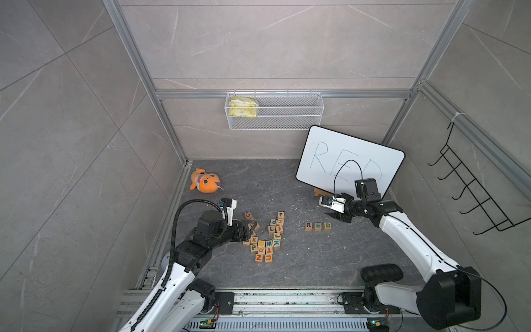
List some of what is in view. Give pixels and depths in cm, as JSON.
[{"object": "orange plush toy", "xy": [204, 181], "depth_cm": 101.4}, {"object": "wooden block green P", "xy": [254, 248], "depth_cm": 86.2}, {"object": "white wire mesh basket", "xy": [241, 115], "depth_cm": 88.1}]
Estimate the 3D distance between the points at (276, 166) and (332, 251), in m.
0.557
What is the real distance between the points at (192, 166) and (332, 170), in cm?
80.6
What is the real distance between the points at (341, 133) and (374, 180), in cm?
33.5
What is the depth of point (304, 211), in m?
1.003
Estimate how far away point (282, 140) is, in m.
1.174
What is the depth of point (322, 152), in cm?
96.0
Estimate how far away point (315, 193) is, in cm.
105.0
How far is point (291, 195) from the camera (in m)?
1.065
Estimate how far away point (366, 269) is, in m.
0.828
